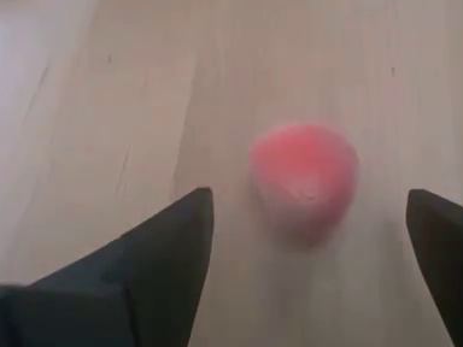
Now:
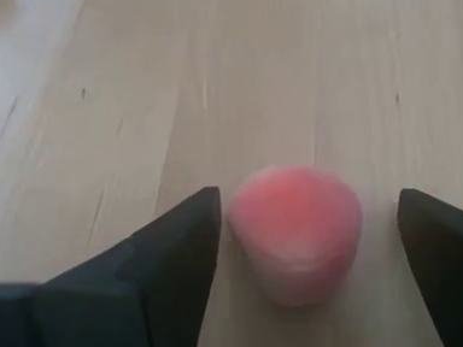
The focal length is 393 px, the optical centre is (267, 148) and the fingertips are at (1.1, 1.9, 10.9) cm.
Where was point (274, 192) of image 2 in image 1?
[285, 146]
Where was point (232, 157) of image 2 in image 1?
[243, 121]
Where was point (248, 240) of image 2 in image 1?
[263, 182]
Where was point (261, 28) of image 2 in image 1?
[270, 6]
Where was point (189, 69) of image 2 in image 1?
[205, 41]
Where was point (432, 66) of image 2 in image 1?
[424, 45]
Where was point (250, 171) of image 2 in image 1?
[261, 130]
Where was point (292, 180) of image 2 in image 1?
[301, 135]
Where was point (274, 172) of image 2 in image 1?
[285, 128]
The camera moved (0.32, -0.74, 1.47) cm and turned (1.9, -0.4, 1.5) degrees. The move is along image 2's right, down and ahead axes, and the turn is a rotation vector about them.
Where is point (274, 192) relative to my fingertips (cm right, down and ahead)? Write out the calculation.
In image 1: (285, 146)
Lens distortion: small
With the camera's turn undone = (285, 146) rotated by (-1.9, 0.4, -1.5) degrees = (288, 159)
Disparity in y = 159 - 192 = -33 px
Pixels from centre = 159 - 148 = 11 px
Depth = (focal length × move down - pixels from centre × move ahead) / disparity = (393 × (-0.74) - 11 × 1.47) / (-33) = (-290.82 - 16.17) / (-33) = -306.99 / (-33) = 9.3 cm
Right of the camera = (x - centre x) × depth / focal length = (274 - 267) × 9.3 / 393 = 0.2 cm
Down from the camera = (y - centre y) × depth / focal length = (192 - 148) × 9.3 / 393 = 1.0 cm
From the fingertips = (right, down, depth) - fingertips = (0.2, 1.0, 9.3) - (1.1, 1.9, 10.9) = (-0.9, -0.9, -1.6) cm
Between the fingers? maybe
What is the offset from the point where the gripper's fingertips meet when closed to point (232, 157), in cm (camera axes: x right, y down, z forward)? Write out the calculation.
In image 1: (243, 121)
Lens distortion: small
With the camera's turn undone = (243, 121) rotated by (-1.9, 0.4, -1.5) degrees = (245, 135)
Disparity in y = 135 - 157 = -22 px
Pixels from centre = 135 - 148 = -13 px
Depth = (focal length × move down - pixels from centre × move ahead) / disparity = (393 × (-0.74) - (-13) × 1.47) / (-22) = (-290.82 - (-19.11)) / (-22) = -271.71 / (-22) = 12.4 cm
Right of the camera = (x - centre x) × depth / focal length = (232 - 267) × 12.4 / 393 = -1.1 cm
Down from the camera = (y - centre y) × depth / focal length = (157 - 148) × 12.4 / 393 = 0.3 cm
From the fingertips = (right, down, depth) - fingertips = (-1.1, 0.3, 12.4) - (1.1, 1.9, 10.9) = (-2.2, -1.6, 1.5) cm
Between the fingers? no
